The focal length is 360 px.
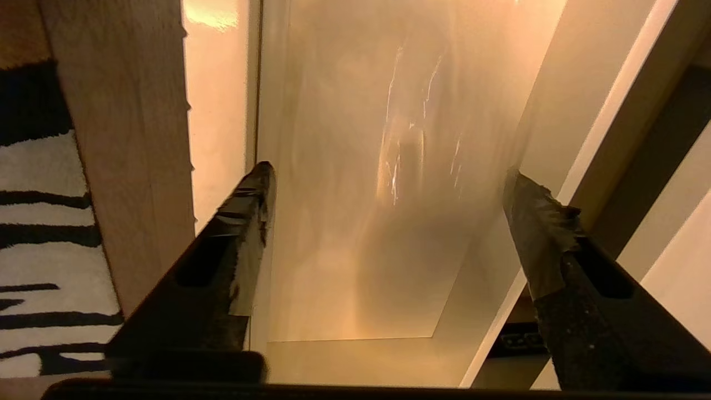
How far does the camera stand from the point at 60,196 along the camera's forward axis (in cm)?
52.1

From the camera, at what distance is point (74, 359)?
68.1 centimetres

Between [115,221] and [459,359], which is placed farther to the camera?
[115,221]

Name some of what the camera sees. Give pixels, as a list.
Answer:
- clear bottle (409, 161)

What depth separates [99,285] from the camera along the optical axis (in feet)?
2.00

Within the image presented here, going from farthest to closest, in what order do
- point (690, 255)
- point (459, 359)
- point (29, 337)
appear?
point (29, 337)
point (459, 359)
point (690, 255)

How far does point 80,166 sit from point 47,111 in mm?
81

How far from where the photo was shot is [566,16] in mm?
223

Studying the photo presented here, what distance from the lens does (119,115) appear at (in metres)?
0.49

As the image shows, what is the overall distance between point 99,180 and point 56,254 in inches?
6.21

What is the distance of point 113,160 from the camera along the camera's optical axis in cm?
51.6

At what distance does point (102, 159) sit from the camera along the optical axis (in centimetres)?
51.0

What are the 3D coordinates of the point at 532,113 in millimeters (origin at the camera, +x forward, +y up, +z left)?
(247, 61, -121)

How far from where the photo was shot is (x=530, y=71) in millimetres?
239

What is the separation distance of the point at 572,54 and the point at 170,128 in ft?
1.63

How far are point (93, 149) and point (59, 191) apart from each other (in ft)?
0.29

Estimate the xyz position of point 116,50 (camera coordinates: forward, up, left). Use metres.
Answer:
(0.448, 0.191, 0.305)

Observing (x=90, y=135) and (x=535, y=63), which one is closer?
(x=535, y=63)
